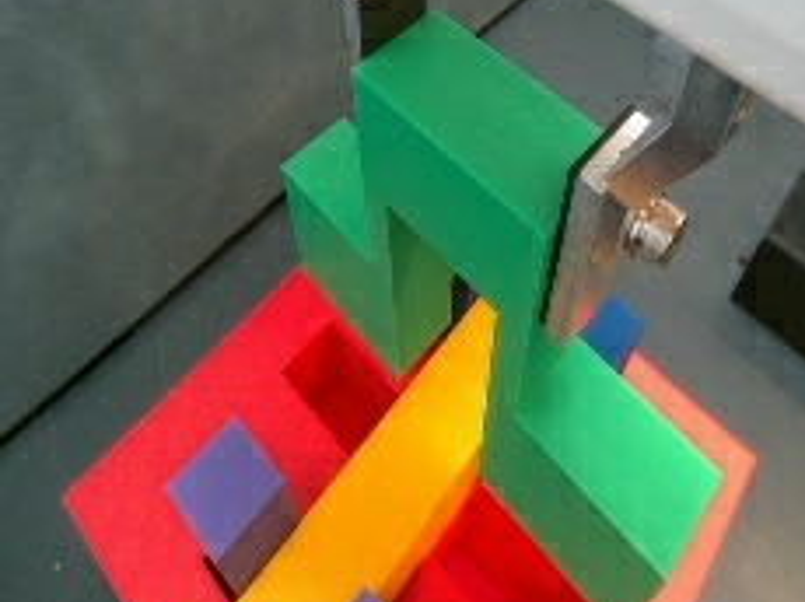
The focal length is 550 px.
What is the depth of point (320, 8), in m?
0.406
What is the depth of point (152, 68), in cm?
34.3
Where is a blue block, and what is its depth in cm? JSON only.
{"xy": [232, 498], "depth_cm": 19.0}
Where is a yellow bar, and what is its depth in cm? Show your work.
Position in the image: (383, 512)
Endpoints: (325, 492), (419, 559)
Size in the image = sqrt((419 - 325)**2 + (559 - 492)**2) = 115 px
Physical size ~ 4.3 cm
Depth = focal length * physical size / size in the image = 550 * 4.3 / 115 = 20.6 cm
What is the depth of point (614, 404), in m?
0.167
